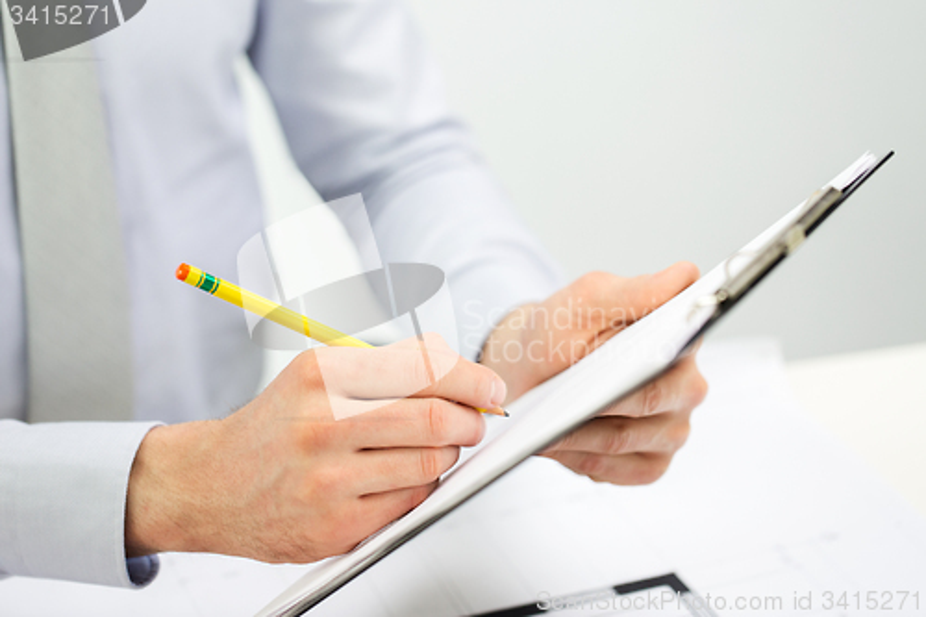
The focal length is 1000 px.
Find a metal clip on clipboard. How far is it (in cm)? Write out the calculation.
Location: (773, 249)
Endpoints: (695, 308), (841, 191)
Apparent span = √((841 - 695)² + (308 - 191)²) = 187 px
Real span ≈ 7.1 cm
Depth = focal length × real span / apparent span = 1000 × 7.1 / 187 = 38.0 cm
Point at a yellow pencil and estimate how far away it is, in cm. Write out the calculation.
Location: (273, 312)
Endpoints: (176, 271), (506, 412)
Apparent span = √((506 - 176)² + (412 - 271)²) = 359 px
Real span ≈ 15.9 cm
Depth = focal length × real span / apparent span = 1000 × 15.9 / 359 = 44.3 cm
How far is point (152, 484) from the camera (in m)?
0.472
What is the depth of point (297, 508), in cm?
44.3
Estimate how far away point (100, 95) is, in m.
0.633
